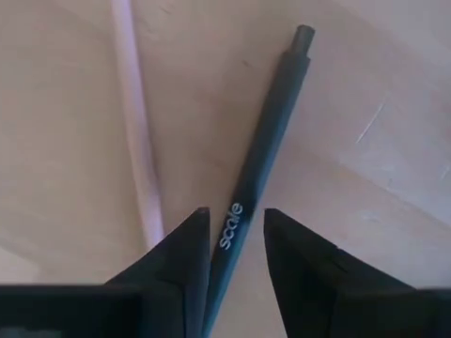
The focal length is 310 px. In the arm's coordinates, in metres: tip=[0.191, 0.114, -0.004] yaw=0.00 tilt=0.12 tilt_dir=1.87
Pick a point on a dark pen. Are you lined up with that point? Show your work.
Dark pen: pixel (255, 155)
Going straight down, the gripper lands at: (240, 214)
Offset right in the picture: about 0.005 m
Offset up in the picture: about 0.023 m
Picture right, in the arm's axes = (cos(yaw), sin(yaw)) = (cos(0.00), sin(0.00)) = (1.000, 0.000)
Picture up, in the arm's axes = (-sin(yaw), cos(yaw)) = (0.000, 1.000)
Move = offset right * picture right + offset up * picture up = 0.005 * (1.000, 0.000) + 0.023 * (0.000, 1.000) = (0.005, 0.023) m
New position = tip + move = (0.191, 0.114) + (0.005, 0.023) = (0.196, 0.137) m
Length of the move = sqrt(0.005^2 + 0.023^2) = 0.024 m
Lined up (within 0.02 m)? 0.024 >= 0.02, so no
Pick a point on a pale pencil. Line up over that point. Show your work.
Pale pencil: pixel (138, 123)
Going straight down, the gripper lands at: (240, 214)
Offset right in the picture: about -0.038 m
Offset up in the picture: about 0.034 m
Picture right, in the arm's axes = (cos(yaw), sin(yaw)) = (cos(0.00), sin(0.00)) = (1.000, 0.000)
Picture up, in the arm's axes = (-sin(yaw), cos(yaw)) = (0.000, 1.000)
Move = offset right * picture right + offset up * picture up = -0.038 * (1.000, 0.000) + 0.034 * (0.000, 1.000) = (-0.038, 0.034) m
New position = tip + move = (0.191, 0.114) + (-0.038, 0.034) = (0.153, 0.148) m
Length of the move = sqrt((-0.038)^2 + 0.034^2) = 0.051 m
Lined up already (within 0.02 m)? 0.051 >= 0.02, so no
